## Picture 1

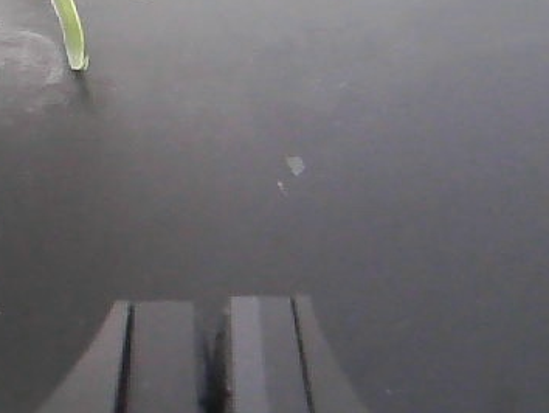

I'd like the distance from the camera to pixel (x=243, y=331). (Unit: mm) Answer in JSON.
{"estimate_mm": 108}
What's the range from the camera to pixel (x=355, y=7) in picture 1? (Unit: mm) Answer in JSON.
{"estimate_mm": 494}
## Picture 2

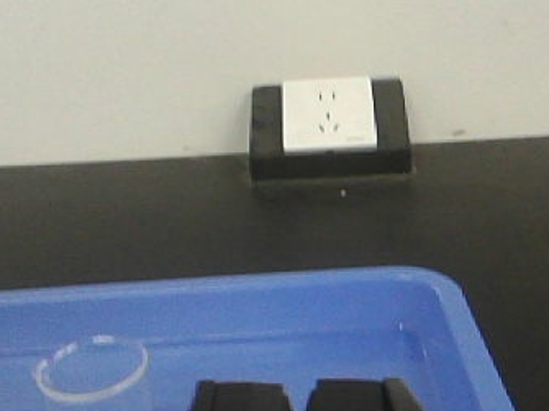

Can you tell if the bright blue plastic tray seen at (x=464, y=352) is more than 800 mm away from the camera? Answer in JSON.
{"estimate": false}
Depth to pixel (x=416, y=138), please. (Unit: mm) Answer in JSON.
{"estimate_mm": 805}
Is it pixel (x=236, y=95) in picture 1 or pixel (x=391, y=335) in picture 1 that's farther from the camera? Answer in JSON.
{"estimate": "pixel (x=236, y=95) in picture 1"}
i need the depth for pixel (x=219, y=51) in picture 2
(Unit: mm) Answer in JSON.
{"estimate_mm": 783}
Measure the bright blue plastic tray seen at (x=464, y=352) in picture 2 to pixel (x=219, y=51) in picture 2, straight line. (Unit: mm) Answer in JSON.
{"estimate_mm": 462}
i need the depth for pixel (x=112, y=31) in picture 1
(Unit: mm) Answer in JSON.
{"estimate_mm": 504}
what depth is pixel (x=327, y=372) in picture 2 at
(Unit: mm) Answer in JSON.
{"estimate_mm": 449}
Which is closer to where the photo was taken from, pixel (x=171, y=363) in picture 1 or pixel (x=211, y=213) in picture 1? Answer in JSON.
{"estimate": "pixel (x=171, y=363) in picture 1"}
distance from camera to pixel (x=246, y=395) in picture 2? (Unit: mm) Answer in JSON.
{"estimate_mm": 105}
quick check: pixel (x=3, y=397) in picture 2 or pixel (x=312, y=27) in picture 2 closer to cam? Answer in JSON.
{"estimate": "pixel (x=3, y=397) in picture 2"}
